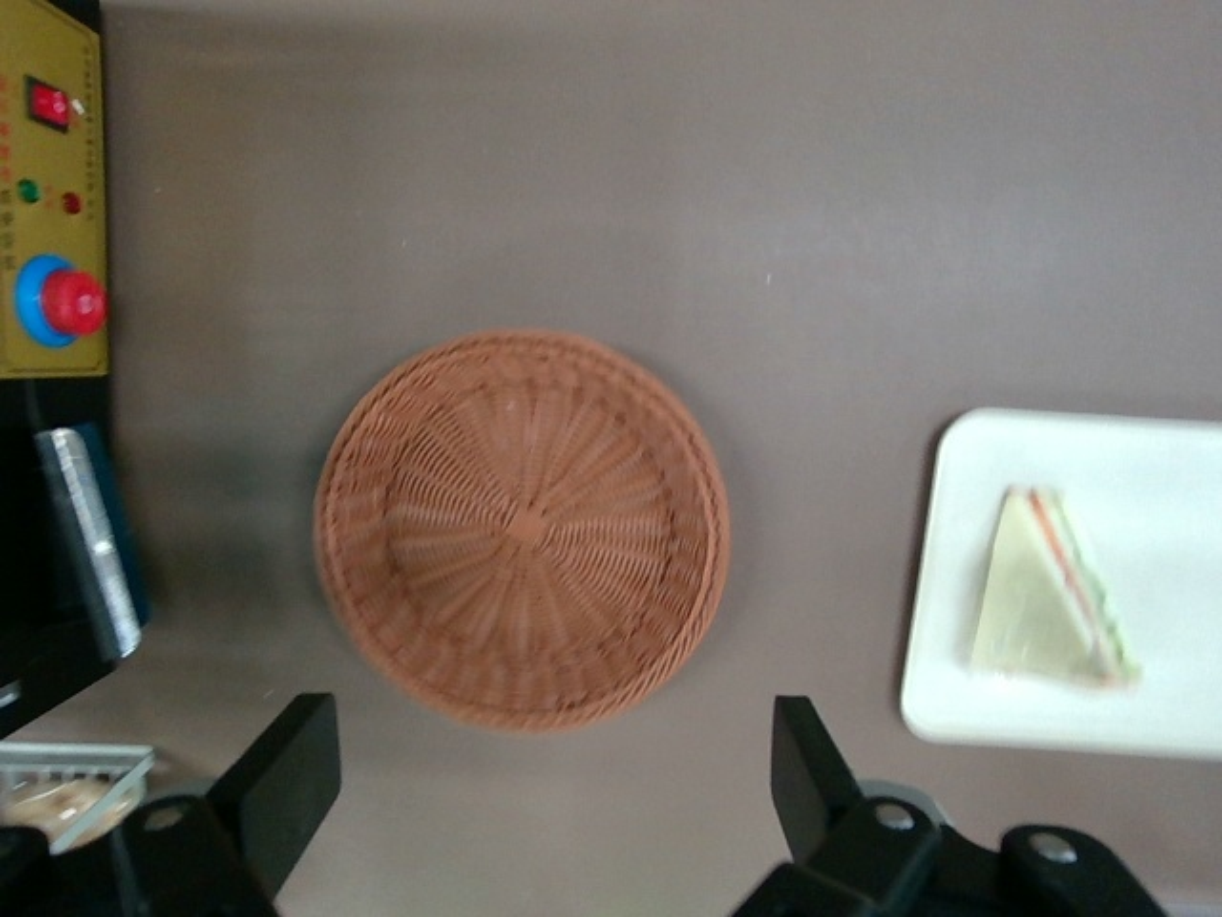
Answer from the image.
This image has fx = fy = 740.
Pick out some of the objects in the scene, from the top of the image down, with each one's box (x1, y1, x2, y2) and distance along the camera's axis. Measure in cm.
yellow black control box: [0, 0, 109, 380], 47.2 cm
round brown wicker basket: [315, 331, 729, 732], 56.6 cm
white rectangular plate: [901, 409, 1222, 758], 56.6 cm
sandwich: [970, 487, 1140, 686], 58.3 cm

